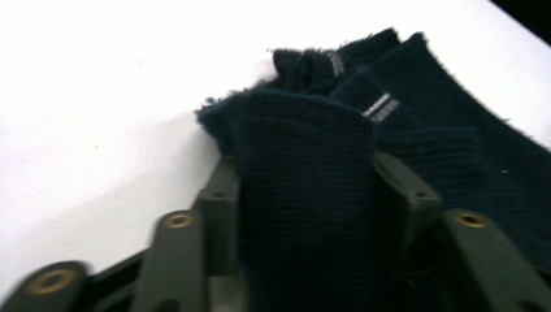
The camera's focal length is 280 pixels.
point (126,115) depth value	5.0 in.
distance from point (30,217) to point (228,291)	2.9 in.
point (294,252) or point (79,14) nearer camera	Point (294,252).
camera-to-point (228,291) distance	3.4 in.
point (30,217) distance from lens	3.8 in.
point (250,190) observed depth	3.2 in.
